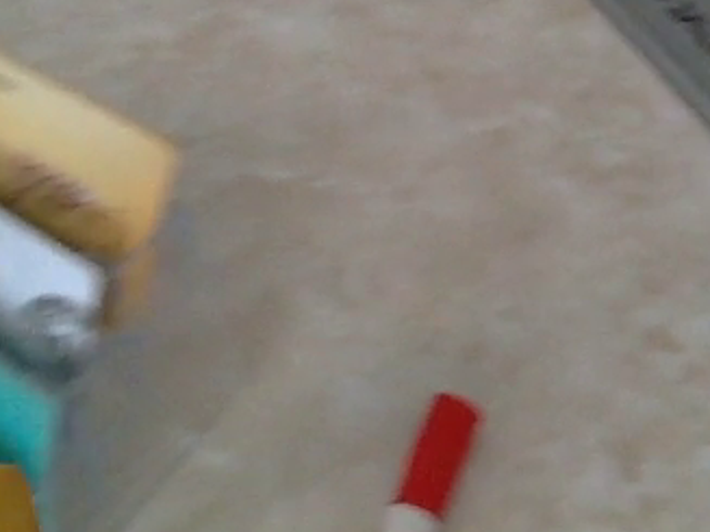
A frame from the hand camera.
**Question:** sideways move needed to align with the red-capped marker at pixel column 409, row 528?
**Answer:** It comes to 1.2 centimetres to the left.

